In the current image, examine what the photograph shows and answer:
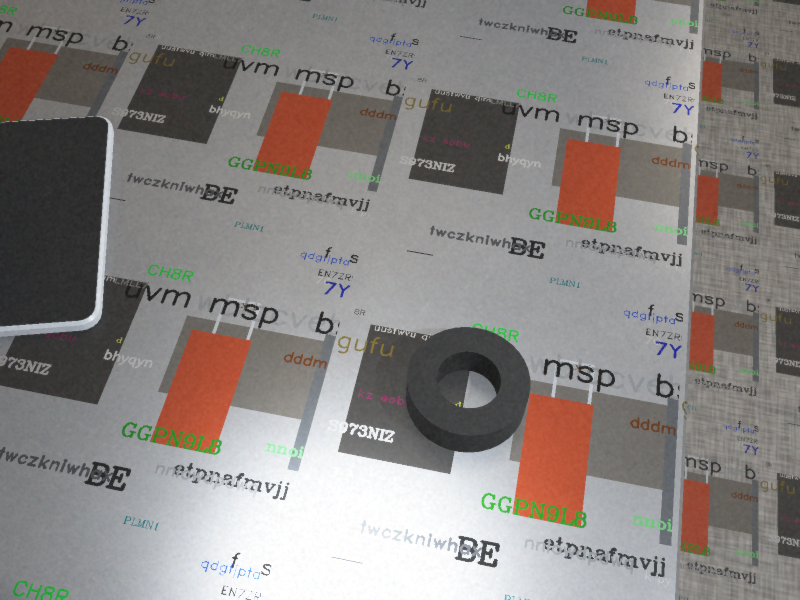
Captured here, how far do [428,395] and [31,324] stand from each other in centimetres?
21.0

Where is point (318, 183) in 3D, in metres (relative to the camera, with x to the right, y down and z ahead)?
(-0.048, -0.069, 0.587)

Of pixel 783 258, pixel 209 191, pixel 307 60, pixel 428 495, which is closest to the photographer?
pixel 428 495

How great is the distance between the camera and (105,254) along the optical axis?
552 millimetres

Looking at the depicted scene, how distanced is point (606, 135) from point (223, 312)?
0.849 ft

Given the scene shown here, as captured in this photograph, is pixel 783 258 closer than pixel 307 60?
No

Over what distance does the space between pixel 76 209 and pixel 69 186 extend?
0.059 ft

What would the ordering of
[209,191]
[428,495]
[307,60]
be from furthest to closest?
[307,60] → [209,191] → [428,495]

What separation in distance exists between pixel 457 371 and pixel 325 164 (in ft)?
0.522

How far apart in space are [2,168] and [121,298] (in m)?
0.116

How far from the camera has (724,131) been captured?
67.62 inches

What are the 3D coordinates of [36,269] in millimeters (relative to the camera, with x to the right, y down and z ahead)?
(-196, -16, 538)

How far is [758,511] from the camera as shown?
1333mm

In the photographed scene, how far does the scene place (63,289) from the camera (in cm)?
53.1

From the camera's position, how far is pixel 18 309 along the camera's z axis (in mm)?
524

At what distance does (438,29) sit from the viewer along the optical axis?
664 millimetres

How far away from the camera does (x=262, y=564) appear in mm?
460

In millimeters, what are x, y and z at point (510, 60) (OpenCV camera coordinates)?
(72, -156, 649)

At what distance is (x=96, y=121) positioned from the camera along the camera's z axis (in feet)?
1.965

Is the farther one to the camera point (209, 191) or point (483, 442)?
point (209, 191)

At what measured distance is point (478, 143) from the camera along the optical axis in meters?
0.608

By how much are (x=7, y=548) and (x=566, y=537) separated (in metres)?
0.260

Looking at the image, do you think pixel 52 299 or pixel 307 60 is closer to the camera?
pixel 52 299
